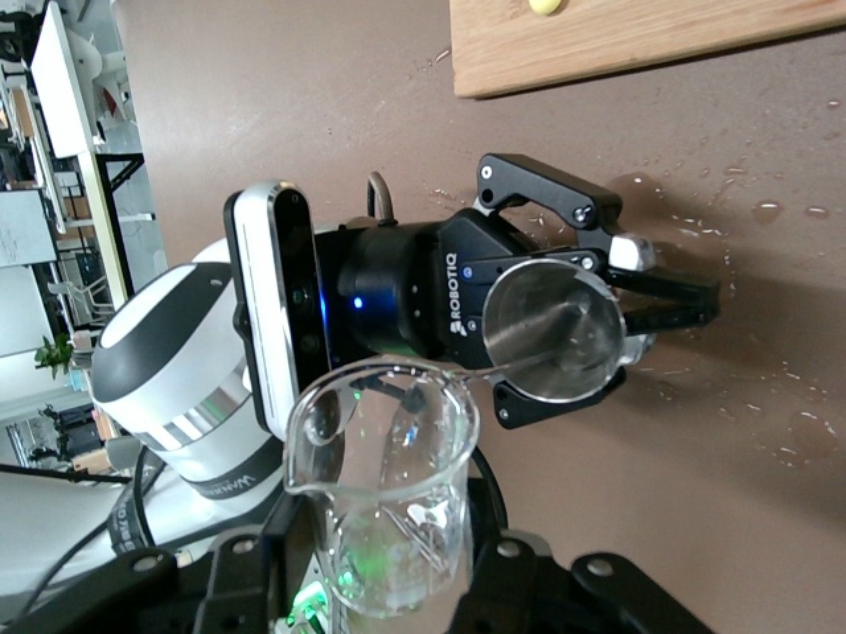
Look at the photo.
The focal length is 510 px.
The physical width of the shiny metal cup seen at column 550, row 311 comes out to 0.049 m.
